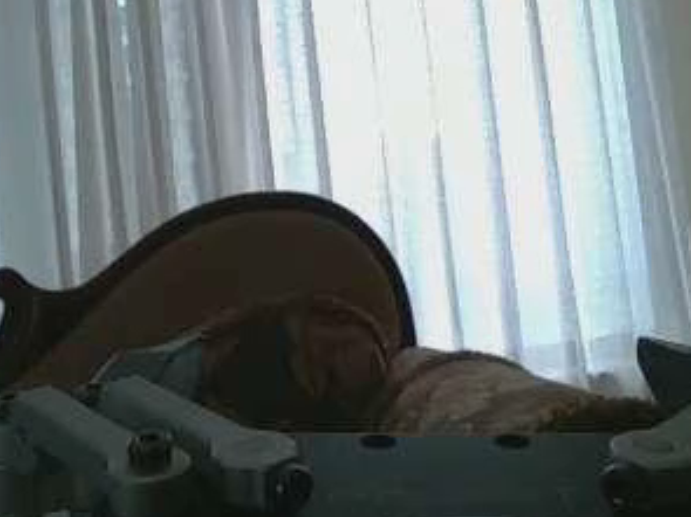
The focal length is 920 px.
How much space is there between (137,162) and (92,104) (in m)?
0.19

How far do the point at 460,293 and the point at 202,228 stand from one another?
973 millimetres

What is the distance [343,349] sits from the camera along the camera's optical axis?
1641mm

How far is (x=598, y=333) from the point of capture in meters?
2.63

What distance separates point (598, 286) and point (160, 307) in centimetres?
137.1

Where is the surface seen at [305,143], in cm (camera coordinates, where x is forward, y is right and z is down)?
(249.0, -10.7, -31.7)

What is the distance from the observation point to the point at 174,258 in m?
1.79

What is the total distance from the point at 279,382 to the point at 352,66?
3.921ft

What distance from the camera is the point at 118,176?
2379mm

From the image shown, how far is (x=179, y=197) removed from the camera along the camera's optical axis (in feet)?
7.85

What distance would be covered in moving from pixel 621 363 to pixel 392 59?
3.552 ft

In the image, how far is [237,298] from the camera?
1804 millimetres

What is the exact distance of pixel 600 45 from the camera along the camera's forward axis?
2666mm

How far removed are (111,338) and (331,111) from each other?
99.5 cm

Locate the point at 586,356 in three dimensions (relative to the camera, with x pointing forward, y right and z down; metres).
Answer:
(2.621, 0.685, 0.273)

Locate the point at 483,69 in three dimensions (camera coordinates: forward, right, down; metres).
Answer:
(2.592, 0.400, -0.550)

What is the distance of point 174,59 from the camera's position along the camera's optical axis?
7.930 ft

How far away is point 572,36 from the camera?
8.698 ft
